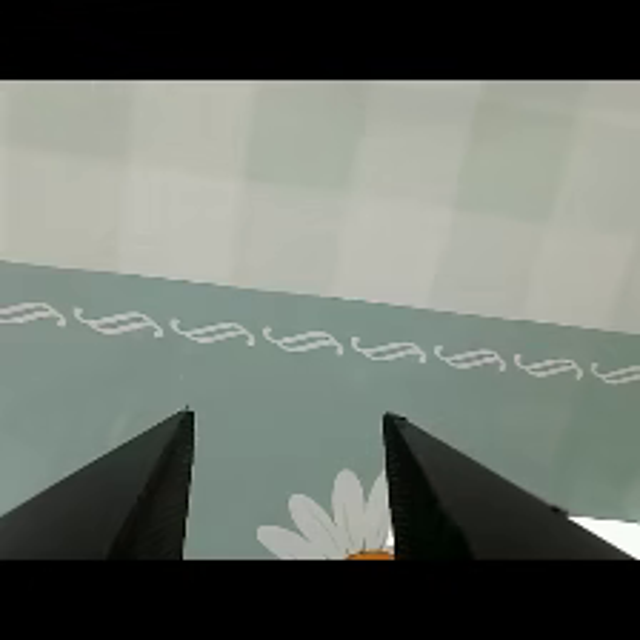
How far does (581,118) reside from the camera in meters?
0.248

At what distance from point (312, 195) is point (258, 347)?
61 mm

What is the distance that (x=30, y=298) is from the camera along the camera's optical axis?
24.3cm

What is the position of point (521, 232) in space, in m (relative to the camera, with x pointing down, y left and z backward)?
(-0.037, -0.085, -0.260)

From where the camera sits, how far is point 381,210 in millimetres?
250

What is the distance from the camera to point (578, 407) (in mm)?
292

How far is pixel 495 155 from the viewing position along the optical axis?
0.249m

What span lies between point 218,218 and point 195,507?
120 millimetres

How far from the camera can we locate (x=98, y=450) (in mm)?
267

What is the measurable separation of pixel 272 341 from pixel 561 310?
0.381 ft

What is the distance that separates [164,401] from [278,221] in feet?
0.269

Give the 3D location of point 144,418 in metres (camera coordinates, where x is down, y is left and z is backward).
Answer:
(0.034, 0.060, -0.265)

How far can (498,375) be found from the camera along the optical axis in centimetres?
28.1

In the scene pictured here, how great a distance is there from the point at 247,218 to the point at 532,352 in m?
0.129

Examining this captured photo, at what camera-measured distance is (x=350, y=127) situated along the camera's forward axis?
0.238 m

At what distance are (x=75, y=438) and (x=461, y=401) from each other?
0.506 feet

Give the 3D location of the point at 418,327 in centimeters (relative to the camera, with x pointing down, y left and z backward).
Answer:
(-0.2, -4.7, -26.8)

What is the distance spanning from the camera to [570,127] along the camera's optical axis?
0.815 feet
